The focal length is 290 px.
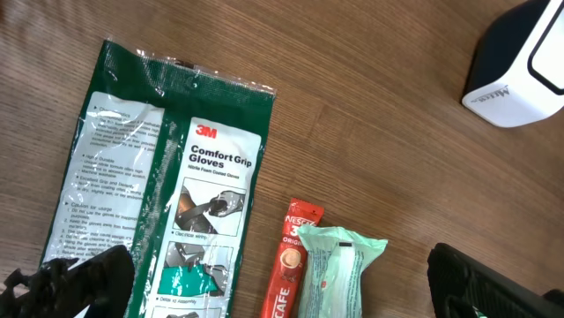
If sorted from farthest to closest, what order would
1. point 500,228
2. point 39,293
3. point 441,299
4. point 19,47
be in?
point 500,228
point 19,47
point 441,299
point 39,293

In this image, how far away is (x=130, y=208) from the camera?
0.202 metres

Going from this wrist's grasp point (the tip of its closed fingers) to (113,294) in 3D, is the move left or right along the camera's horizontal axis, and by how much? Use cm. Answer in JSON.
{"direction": "left", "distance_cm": 4.9}

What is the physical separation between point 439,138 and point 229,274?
10.46 inches

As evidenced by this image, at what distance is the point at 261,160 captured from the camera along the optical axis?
250mm

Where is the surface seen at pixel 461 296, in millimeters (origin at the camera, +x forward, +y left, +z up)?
(76, -48, -36)

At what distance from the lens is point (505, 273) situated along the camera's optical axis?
350mm

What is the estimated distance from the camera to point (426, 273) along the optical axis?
30.8 centimetres

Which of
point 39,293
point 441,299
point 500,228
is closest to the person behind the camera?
point 39,293

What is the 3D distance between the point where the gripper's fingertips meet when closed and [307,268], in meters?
0.150

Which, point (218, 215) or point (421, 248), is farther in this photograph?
point (421, 248)

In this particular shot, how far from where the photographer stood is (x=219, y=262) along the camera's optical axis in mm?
222

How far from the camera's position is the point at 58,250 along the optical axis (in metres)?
0.187

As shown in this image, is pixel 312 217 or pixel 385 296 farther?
pixel 385 296

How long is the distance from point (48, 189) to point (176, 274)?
0.107 meters

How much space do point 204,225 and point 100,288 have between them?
14.1 centimetres

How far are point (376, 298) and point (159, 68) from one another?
0.952 ft

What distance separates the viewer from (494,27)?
33.0cm

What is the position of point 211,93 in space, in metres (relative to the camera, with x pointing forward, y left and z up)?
(0.235, 0.059, 0.055)

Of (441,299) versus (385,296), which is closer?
(441,299)

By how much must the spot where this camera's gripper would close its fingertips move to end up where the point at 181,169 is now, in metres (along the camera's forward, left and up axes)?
(0.118, 0.074, 0.027)

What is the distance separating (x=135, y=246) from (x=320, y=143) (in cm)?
17.4

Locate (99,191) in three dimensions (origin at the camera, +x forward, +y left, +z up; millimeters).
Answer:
(196, 127, -22)

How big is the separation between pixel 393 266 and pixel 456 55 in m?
0.256

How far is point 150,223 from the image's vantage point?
204mm

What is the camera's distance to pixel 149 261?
203mm

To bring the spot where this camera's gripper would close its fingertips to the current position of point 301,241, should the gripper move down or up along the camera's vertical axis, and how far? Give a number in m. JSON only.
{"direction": "down", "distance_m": 0.033}
